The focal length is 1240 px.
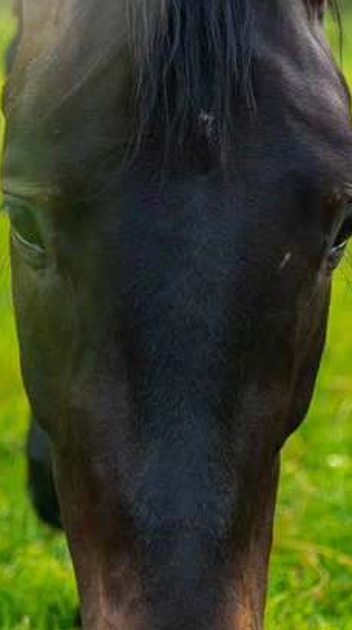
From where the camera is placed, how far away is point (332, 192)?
88.5 inches

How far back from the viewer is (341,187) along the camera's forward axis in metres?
2.28

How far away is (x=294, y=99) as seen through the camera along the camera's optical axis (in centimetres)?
231

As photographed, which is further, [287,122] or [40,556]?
[40,556]

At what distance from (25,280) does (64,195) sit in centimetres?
30

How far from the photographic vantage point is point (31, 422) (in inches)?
156

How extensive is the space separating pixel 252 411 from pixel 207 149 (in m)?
0.47

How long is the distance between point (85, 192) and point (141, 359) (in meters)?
0.34

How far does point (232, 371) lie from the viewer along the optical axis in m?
2.10

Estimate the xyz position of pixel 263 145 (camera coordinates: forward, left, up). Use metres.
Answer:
(2.24, -0.16, 0.30)

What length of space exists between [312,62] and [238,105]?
0.86 ft

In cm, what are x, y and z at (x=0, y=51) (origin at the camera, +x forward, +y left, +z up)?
(576, 82, 122)

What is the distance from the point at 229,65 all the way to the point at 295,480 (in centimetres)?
278

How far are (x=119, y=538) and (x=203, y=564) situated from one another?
0.53 feet

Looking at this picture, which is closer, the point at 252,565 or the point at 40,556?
the point at 252,565

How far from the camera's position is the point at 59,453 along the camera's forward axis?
8.09 feet

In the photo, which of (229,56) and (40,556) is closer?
(229,56)

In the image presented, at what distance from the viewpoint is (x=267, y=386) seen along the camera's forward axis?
2.22 m

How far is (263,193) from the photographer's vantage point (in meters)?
2.18

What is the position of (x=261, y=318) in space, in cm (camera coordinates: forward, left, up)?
(217, -15, -1)

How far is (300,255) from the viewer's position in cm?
222
